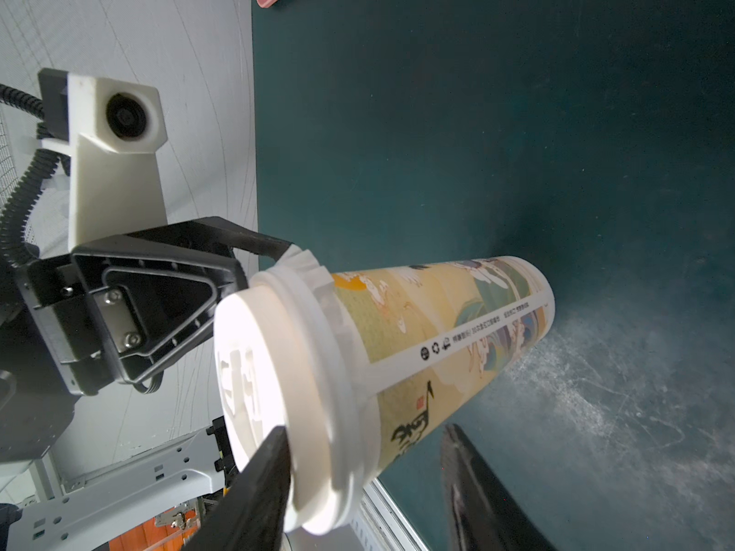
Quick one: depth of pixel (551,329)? 8.1 in.
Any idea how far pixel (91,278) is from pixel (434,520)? Roughly 13.5 in in a straight line.
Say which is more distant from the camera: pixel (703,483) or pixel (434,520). That would be pixel (434,520).
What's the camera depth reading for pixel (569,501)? Close to 8.2 in.
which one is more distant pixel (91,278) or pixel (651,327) The more distant is pixel (651,327).
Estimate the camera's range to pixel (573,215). Depth: 7.5 in.
